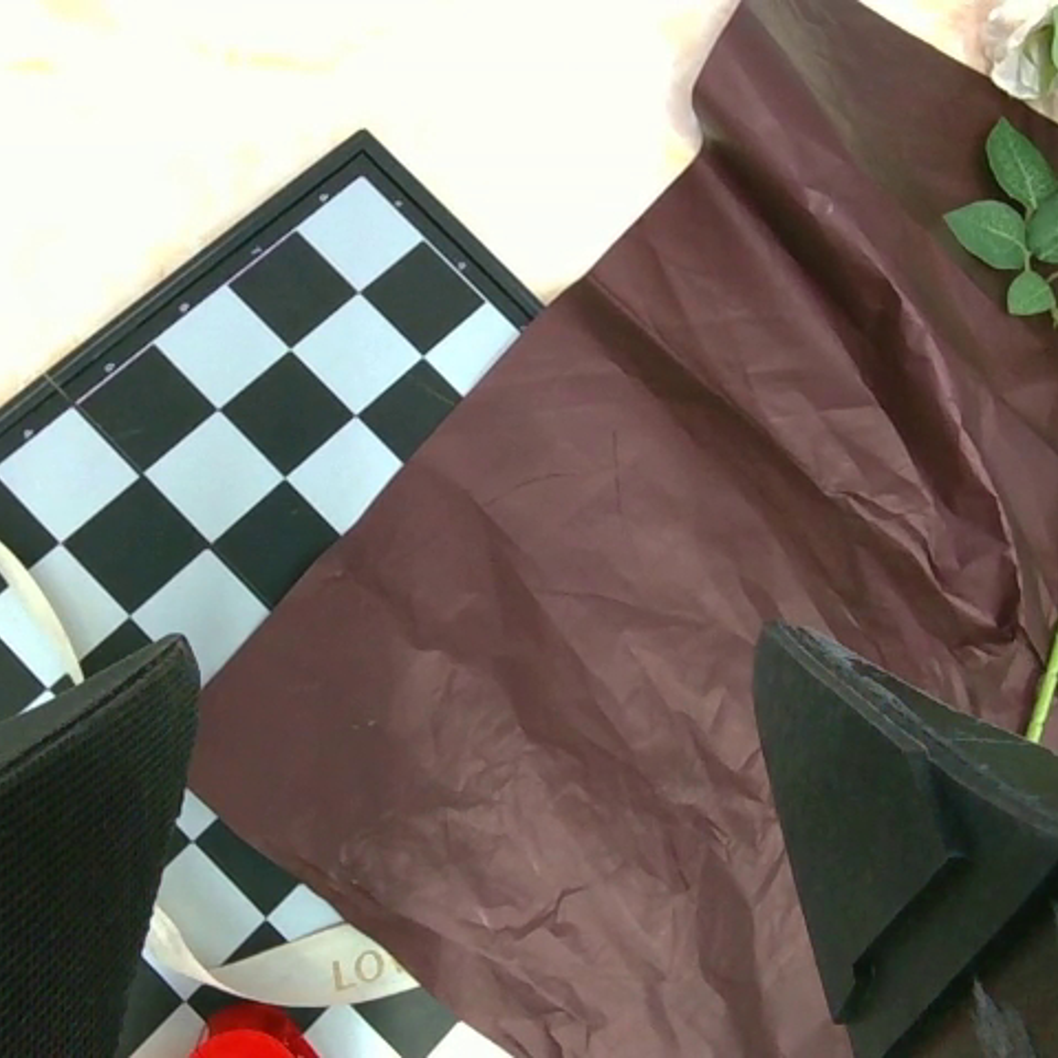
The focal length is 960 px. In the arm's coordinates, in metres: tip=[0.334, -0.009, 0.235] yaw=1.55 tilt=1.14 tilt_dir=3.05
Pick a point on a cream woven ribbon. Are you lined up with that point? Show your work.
Cream woven ribbon: pixel (331, 968)
Spot straight below the gripper: (404, 727)
Gap right in the picture ≈ -0.021 m
Gap up in the picture ≈ -0.078 m
Picture right, in the arm's axes = (cos(yaw), sin(yaw)) = (cos(1.55), sin(1.55)) = (0.021, 1.000)
Picture up, in the arm's axes = (-sin(yaw), cos(yaw)) = (-1.000, 0.021)
Move = gap right × picture right + gap up × picture up = -0.021 × (0.021, 1.000) + (-0.078) × (-1.000, 0.021) = (0.078, -0.023) m
New position = tip + move = (0.334, -0.009) + (0.078, -0.023) = (0.412, -0.032) m
Length of the move = √(0.078² + (-0.023)²) = 0.081 m
Lined up (within 0.02 m)? 0.081 ≥ 0.02, so no
